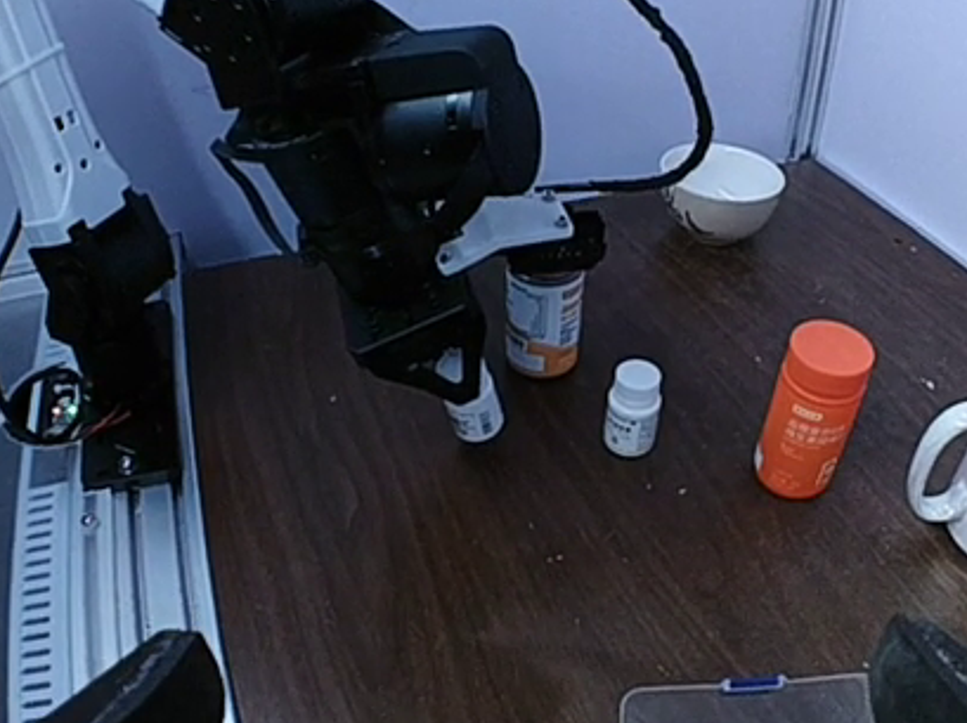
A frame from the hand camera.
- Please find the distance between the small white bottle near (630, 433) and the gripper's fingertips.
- approx. 0.414 meters
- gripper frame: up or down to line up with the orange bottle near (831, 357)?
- down
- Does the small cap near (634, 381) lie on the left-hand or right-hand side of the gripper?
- right
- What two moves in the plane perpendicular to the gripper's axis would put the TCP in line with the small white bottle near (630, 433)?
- 0.058 meters right and 0.216 meters down
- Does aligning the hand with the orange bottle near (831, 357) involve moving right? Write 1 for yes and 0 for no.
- 1
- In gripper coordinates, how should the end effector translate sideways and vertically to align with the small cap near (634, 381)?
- 0.059 meters right and 0.178 meters down
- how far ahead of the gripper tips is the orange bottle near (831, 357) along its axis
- approx. 0.311 meters
